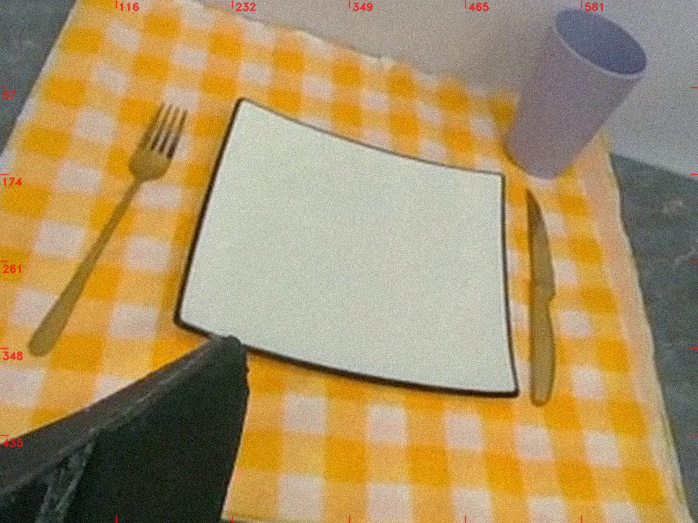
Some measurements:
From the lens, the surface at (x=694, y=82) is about 30.0 in away.
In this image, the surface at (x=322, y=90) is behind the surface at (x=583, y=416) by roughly 5.9 in.
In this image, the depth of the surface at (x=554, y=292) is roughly 25.2 in.
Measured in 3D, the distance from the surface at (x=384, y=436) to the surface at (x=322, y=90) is 12.6 in.
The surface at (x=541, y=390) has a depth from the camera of 22.4 in.
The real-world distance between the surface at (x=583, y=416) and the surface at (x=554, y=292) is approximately 4.3 in.
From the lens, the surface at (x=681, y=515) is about 20.7 in away.
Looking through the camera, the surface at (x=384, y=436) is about 20.3 in away.
